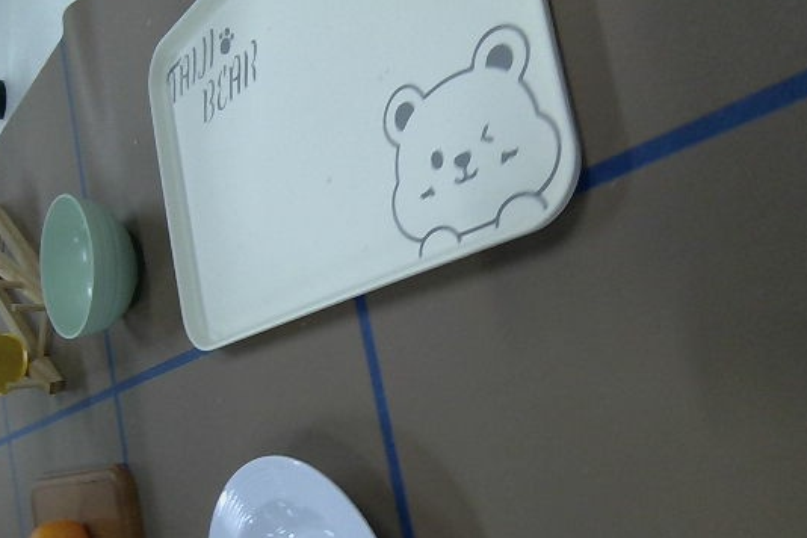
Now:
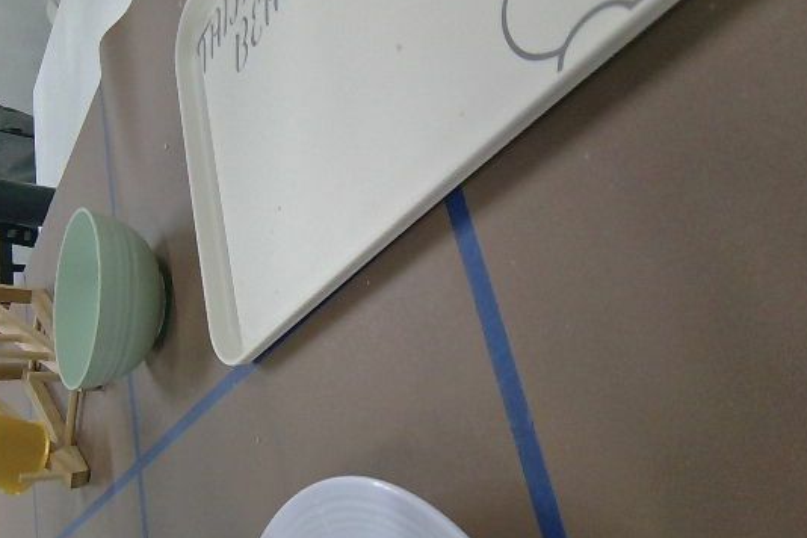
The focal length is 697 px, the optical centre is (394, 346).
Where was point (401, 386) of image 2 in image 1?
[321, 396]
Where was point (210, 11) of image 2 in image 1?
[180, 53]
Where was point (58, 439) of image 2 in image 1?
[32, 350]
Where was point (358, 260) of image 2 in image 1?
[297, 314]
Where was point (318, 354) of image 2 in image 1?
[266, 358]
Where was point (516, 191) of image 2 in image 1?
[394, 307]
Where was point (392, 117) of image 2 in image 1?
[323, 223]
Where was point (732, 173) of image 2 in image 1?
[494, 347]
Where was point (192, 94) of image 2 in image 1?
[163, 117]
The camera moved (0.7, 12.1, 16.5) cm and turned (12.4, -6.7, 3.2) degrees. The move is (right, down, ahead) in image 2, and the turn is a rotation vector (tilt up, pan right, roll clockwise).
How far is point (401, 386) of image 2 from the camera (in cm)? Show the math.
In image 1: (321, 396)
Lens distortion: small
Corrected for the turn = (321, 396) rotated by (-12.4, 6.7, -3.2) degrees = (409, 554)
Disparity in y = 554 − 386 = 168 px
Pixels from centre = 554 − 346 = 208 px
Depth = (focal length × move down − pixels from centre × move ahead) / disparity = (697 × 12.1 − 208 × 16.5) / 168 = (8433.7 − 3432) / 168 = 5001.7 / 168 = 29.8 cm
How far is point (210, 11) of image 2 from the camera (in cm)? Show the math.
In image 1: (180, 53)
Lens distortion: small
Corrected for the turn = (180, 53) rotated by (-12.4, 6.7, -3.2) degrees = (266, 233)
Disparity in y = 233 − 11 = 222 px
Pixels from centre = 233 − 346 = -113 px
Depth = (focal length × move down − pixels from centre × move ahead) / disparity = (697 × 12.1 − (-113) × 16.5) / 222 = (8433.7 − (-1864.5)) / 222 = 10298.2 / 222 = 46.4 cm
